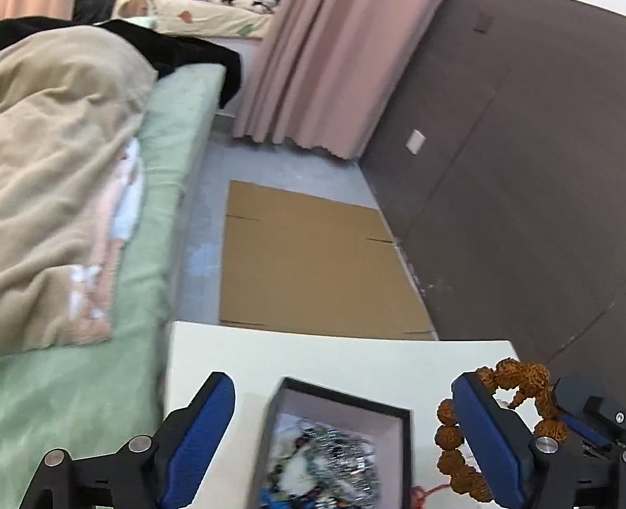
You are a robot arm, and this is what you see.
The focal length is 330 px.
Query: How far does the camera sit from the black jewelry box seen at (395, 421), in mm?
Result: 230 mm.
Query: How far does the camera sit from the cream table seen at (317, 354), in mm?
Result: 311 mm.
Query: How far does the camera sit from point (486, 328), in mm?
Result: 837 mm.
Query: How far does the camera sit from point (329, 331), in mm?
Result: 911 mm.
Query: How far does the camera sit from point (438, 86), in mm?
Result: 1209 mm.
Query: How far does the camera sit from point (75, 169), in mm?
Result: 316 mm.
